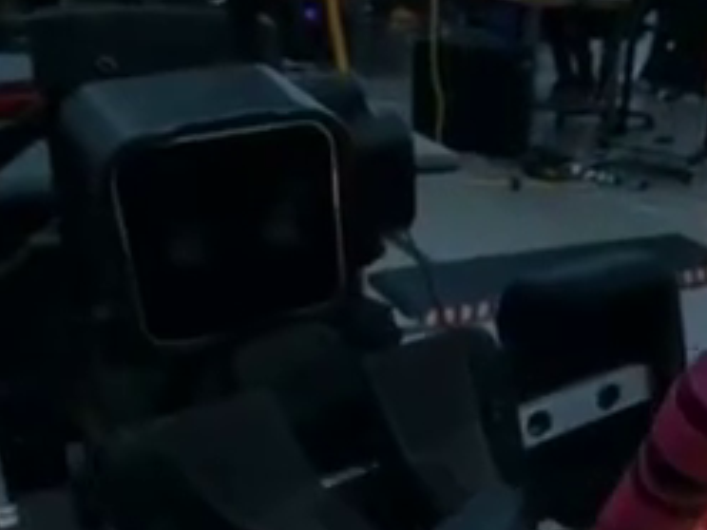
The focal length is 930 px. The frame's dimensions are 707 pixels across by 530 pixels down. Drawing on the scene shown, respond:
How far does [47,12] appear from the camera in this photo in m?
0.25

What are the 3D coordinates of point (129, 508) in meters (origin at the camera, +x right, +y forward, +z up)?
(-0.036, 0.160, -0.040)

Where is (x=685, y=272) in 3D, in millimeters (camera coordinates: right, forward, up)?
(1209, 3266, -15)

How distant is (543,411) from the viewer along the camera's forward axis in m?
0.21

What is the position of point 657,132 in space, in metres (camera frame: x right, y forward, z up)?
(1.582, 4.754, 0.709)

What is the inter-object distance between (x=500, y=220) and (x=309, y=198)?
3.57m

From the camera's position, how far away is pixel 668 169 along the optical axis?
435.4 centimetres

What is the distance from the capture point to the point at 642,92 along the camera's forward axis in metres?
4.87

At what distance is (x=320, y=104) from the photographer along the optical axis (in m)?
0.20

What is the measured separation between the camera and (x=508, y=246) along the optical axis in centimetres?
345.6

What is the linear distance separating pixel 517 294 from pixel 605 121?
4637 mm

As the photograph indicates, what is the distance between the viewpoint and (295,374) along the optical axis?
19.4 cm

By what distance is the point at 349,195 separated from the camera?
0.660 ft

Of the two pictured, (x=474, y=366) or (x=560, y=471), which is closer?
(x=474, y=366)

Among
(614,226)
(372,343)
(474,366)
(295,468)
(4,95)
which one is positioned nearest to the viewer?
(295,468)

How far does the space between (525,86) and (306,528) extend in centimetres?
441.6

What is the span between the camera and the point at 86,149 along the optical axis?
0.619 feet

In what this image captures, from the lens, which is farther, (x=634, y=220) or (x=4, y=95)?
(x=634, y=220)

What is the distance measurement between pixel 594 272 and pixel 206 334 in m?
0.09

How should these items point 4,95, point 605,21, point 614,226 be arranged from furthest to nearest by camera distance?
1. point 605,21
2. point 614,226
3. point 4,95

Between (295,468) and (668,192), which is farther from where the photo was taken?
(668,192)

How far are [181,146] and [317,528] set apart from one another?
0.08 meters

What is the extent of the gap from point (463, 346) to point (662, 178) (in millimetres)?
4498
